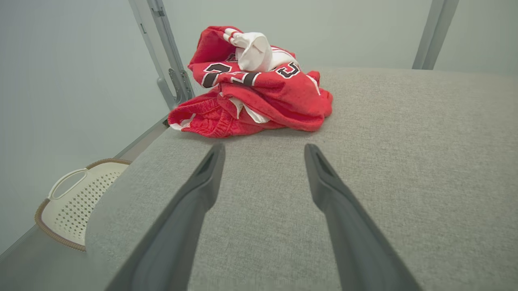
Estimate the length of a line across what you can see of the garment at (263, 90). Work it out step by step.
Real size ≈ 19.7 cm
Edges: (193, 76), (331, 105)
Size in pixels = √((331 − 193)² + (105 − 76)²) = 141 px
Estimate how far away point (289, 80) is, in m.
0.227
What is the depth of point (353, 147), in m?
0.233
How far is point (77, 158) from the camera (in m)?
0.637
